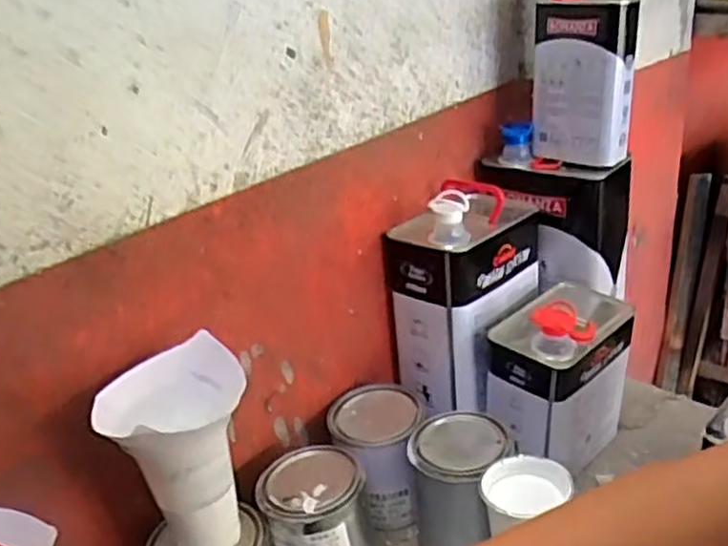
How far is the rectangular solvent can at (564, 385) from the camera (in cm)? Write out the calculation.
Opposite edges: (573, 283), (573, 475)
Real span ~ 23.0 cm
Span in pixels = 475 - 283 = 192 px
Focal length ~ 750 px
Depth = focal length * real span / span in pixels = 750 * 23.0 / 192 = 89.8 cm
